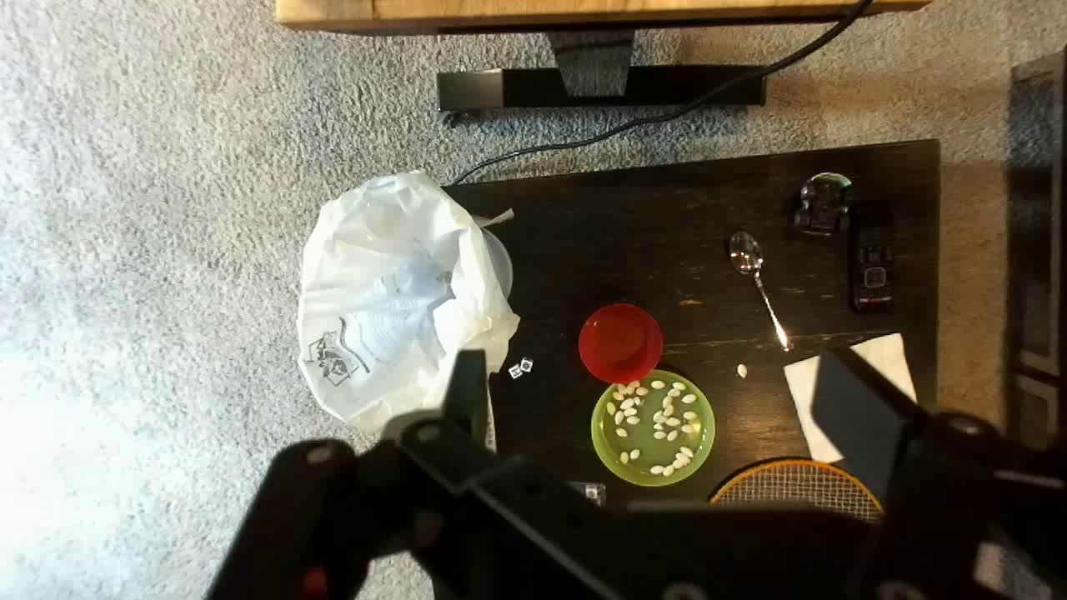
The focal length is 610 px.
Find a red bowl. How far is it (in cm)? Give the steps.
Pixel: (619, 343)
Edge pixels: (578, 343), (663, 343)
Apparent size = 663 - 578 = 85 px
Physical size: about 12.6 cm
Depth = focal length * physical size / apparent size = 610 * 12.6 / 85 = 90.4 cm
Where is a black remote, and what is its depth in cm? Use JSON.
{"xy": [871, 258], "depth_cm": 85.4}
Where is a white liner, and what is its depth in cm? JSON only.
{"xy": [399, 293], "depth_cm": 68.0}
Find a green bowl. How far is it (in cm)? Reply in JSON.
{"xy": [646, 447], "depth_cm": 94.3}
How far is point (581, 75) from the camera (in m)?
0.96
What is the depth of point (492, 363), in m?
0.67
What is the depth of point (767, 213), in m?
0.88
